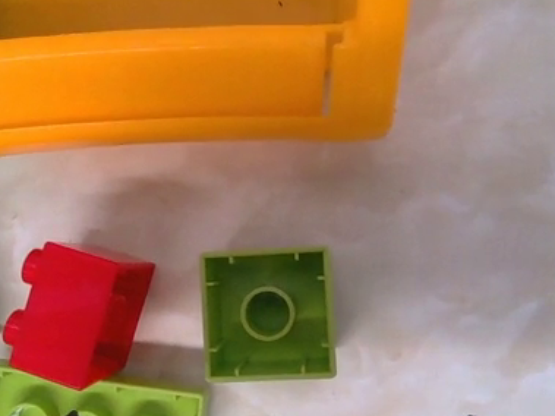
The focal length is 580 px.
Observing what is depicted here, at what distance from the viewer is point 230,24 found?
0.169 metres

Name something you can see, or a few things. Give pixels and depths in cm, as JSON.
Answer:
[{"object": "orange bin", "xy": [374, 5], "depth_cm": 11.5}]

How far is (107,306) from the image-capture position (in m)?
0.135

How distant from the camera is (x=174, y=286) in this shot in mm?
164

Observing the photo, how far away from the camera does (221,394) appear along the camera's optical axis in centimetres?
16.0

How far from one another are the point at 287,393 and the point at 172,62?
3.67 inches

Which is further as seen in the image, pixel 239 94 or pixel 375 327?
pixel 375 327

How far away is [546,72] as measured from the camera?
163mm

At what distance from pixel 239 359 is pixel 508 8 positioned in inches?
4.83

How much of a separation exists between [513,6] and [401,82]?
0.124 feet

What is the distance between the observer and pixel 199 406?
0.481 feet

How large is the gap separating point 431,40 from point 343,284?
0.074m

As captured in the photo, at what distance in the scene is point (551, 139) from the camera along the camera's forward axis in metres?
0.161

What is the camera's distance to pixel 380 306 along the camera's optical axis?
16.0cm

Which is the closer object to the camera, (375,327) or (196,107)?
(196,107)

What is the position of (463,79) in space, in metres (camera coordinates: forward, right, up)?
(0.164, 0.052, 0.036)

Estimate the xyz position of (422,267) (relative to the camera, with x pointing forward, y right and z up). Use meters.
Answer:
(0.160, 0.040, -0.017)
